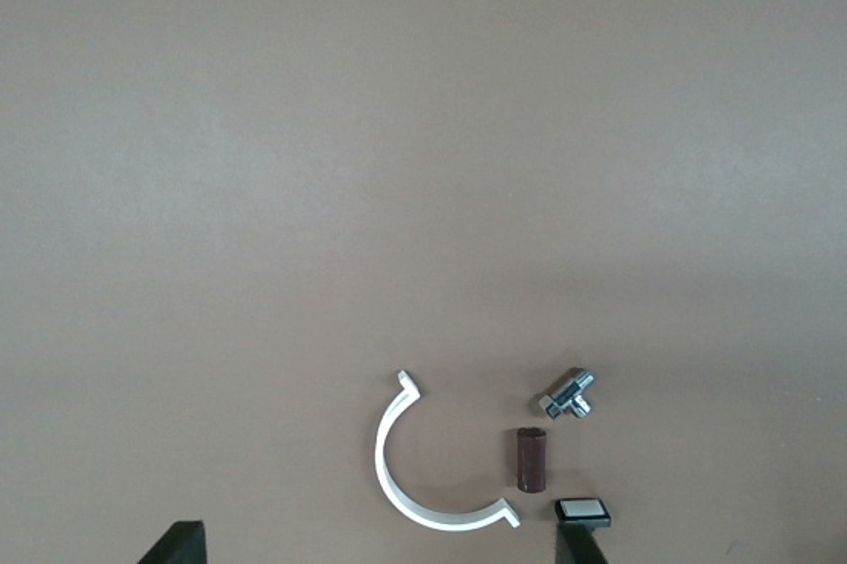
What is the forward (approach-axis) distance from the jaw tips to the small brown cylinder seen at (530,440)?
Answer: 420 mm.
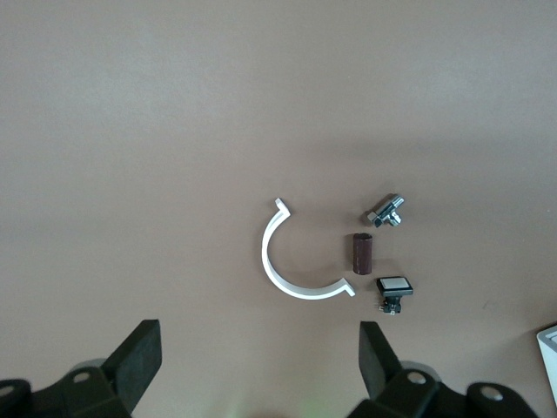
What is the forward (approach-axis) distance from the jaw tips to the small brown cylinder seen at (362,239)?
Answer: 352 mm.
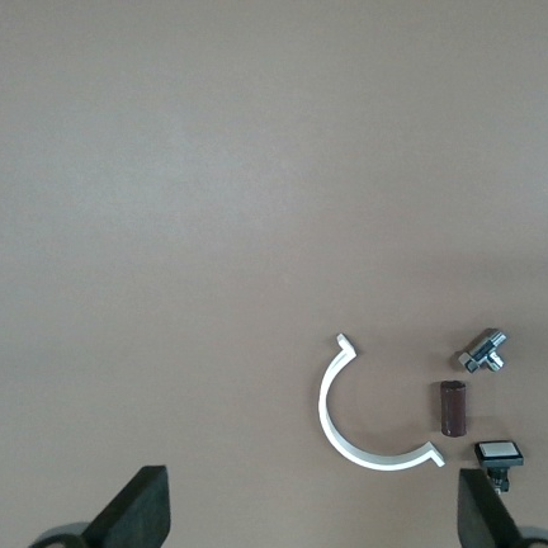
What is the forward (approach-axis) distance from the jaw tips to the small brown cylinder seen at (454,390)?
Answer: 399 mm.
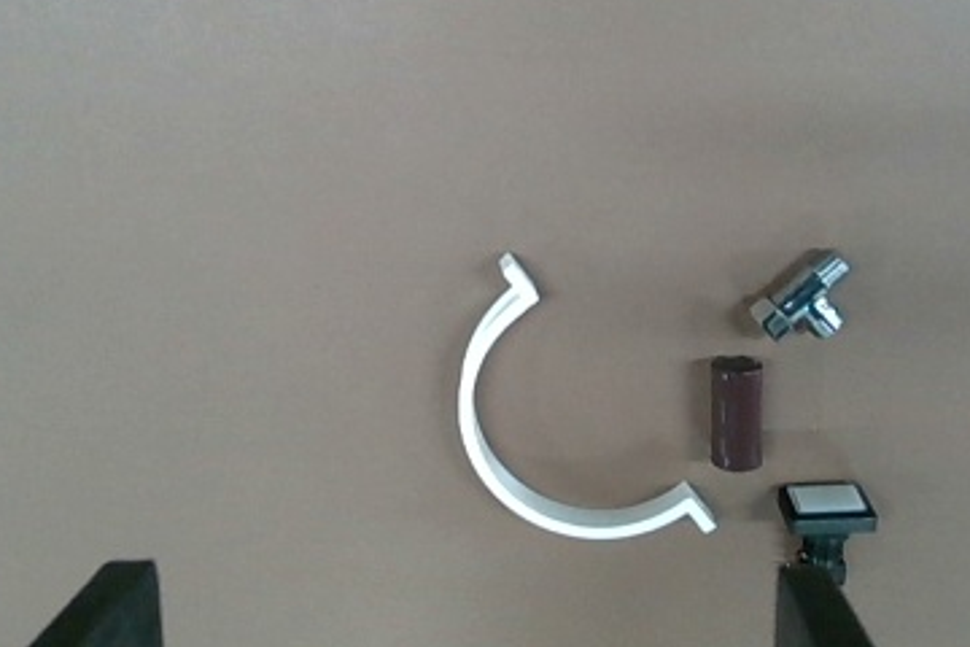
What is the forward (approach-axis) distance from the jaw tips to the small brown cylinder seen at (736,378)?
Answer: 416 mm.
